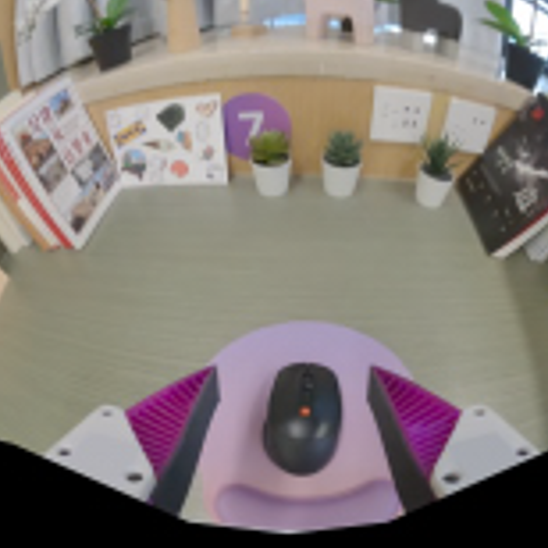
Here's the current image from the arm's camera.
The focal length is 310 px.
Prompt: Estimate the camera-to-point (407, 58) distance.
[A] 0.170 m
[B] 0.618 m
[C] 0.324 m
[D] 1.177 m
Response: C

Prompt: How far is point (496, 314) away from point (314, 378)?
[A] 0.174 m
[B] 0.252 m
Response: B

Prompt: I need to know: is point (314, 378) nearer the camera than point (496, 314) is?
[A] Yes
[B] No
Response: A

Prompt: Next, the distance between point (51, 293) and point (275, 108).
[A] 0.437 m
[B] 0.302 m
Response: A

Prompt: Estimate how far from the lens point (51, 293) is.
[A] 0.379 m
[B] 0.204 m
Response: A

